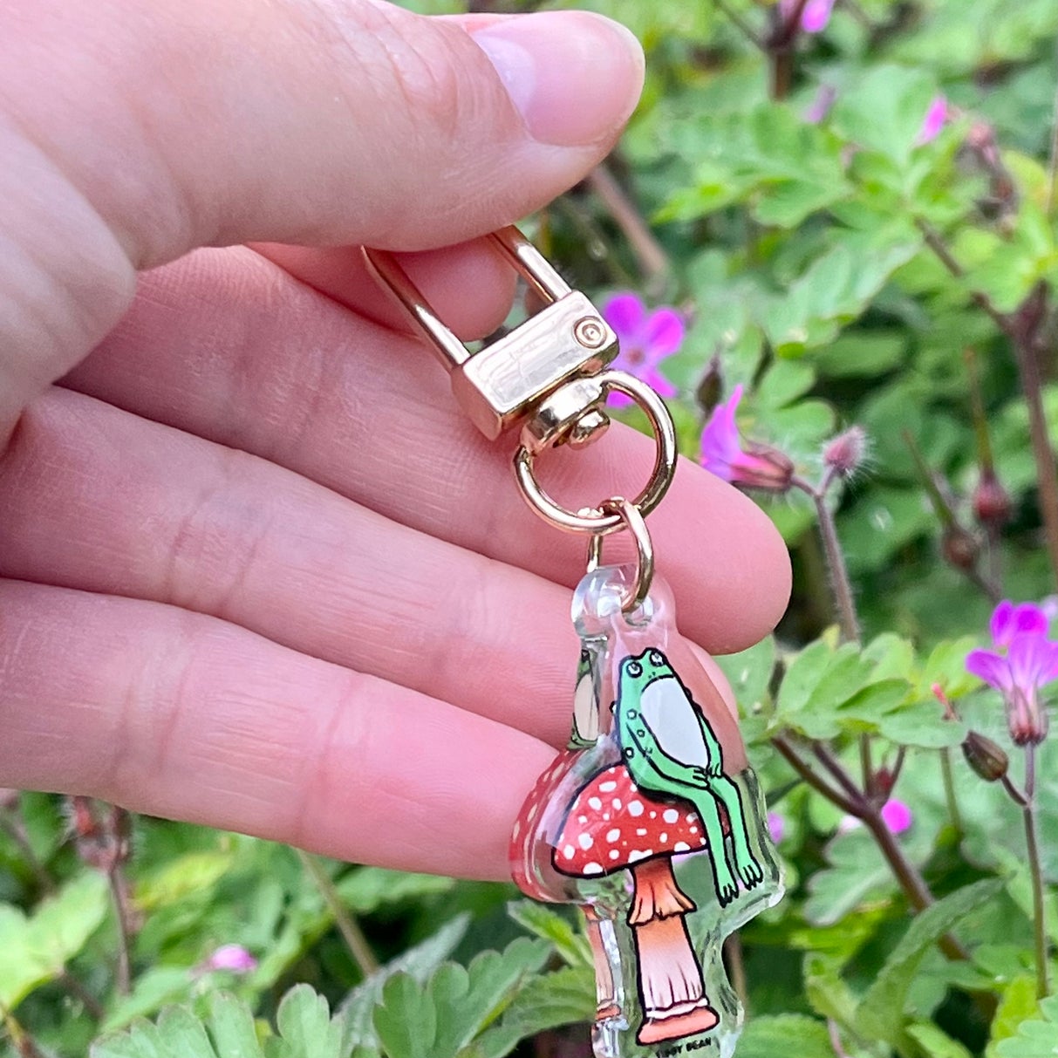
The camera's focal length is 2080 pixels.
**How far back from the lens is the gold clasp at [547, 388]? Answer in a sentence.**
The distance from the camera to the gold clasp at [547, 388] is 20.3 cm.

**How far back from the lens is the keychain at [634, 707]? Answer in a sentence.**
The distance from the camera to the keychain at [634, 707] is 19.6 cm.

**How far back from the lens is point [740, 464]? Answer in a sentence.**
The distance from the camera to point [740, 464] is 22.6 cm.

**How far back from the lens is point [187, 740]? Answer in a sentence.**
The distance from the camera to point [187, 740] is 21.0 cm.

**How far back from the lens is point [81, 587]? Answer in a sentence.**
The distance from the camera to point [81, 587] is 21.8 cm.

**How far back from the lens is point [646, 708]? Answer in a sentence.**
The distance from the camera to point [646, 708] is 19.6 cm.

